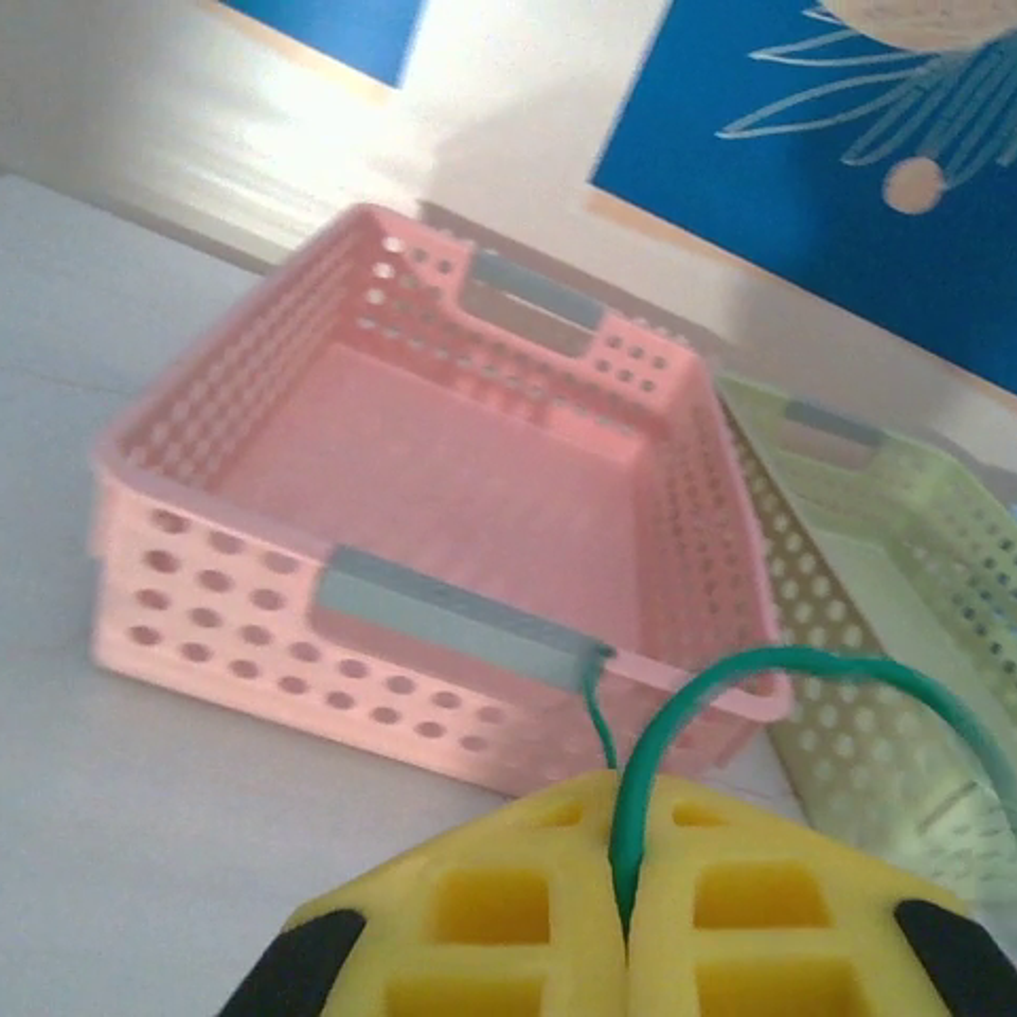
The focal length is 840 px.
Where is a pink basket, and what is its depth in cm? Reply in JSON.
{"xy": [388, 513], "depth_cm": 37.0}
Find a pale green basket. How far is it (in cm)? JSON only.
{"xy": [897, 560], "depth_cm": 57.7}
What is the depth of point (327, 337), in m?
0.449
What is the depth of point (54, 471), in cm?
30.4
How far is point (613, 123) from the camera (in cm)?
50.0
